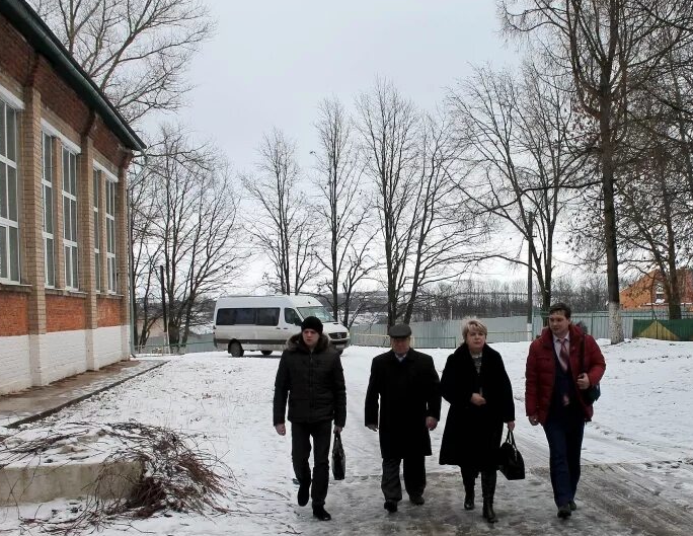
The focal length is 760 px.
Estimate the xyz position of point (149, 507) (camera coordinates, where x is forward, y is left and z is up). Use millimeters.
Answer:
(6144, 1593, -1932)

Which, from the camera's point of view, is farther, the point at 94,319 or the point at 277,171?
the point at 277,171

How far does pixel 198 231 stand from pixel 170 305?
549 centimetres

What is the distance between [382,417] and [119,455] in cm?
231

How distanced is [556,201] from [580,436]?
1215 inches

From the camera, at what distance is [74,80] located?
1549 cm

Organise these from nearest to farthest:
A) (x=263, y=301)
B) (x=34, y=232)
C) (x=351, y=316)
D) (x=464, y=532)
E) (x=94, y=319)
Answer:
(x=464, y=532)
(x=34, y=232)
(x=94, y=319)
(x=263, y=301)
(x=351, y=316)

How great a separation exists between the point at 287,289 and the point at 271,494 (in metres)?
44.6

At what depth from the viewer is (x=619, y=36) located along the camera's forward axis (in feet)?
67.7

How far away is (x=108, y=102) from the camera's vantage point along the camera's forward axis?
17900mm

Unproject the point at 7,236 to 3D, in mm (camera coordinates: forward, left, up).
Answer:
(12969, 5834, 540)

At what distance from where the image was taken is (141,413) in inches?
449

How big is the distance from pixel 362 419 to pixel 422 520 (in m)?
5.89

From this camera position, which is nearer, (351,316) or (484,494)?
(484,494)

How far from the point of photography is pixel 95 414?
36.0ft

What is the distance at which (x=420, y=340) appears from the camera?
4626 centimetres

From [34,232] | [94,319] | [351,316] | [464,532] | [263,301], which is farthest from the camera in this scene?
[351,316]

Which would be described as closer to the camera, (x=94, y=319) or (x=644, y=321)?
(x=94, y=319)

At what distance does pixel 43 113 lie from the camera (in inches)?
572

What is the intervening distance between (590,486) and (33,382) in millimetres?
9971

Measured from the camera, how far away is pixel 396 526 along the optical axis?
19.5 feet

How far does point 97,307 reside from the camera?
1877cm

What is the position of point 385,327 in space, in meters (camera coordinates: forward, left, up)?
(49.01, -2.49, -3.83)
